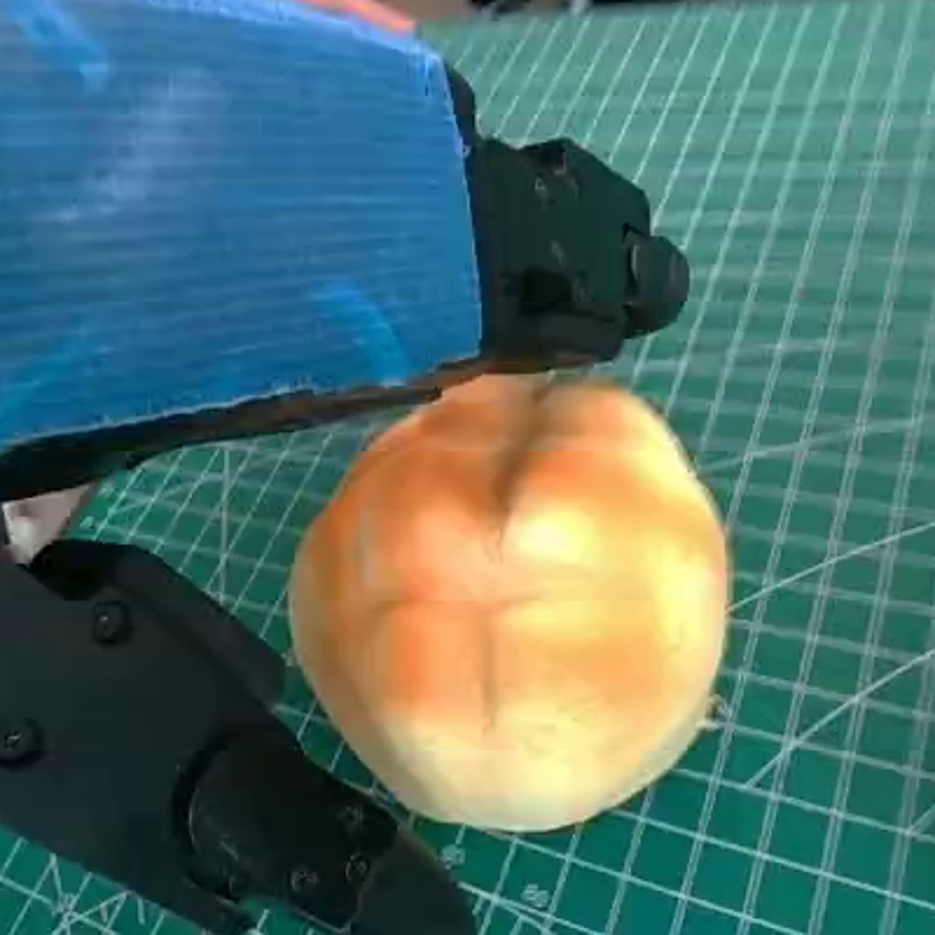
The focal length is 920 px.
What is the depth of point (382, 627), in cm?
13.4
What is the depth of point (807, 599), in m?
0.167
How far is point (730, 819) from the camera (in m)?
0.150
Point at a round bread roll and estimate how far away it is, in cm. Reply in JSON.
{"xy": [510, 583], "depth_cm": 13.0}
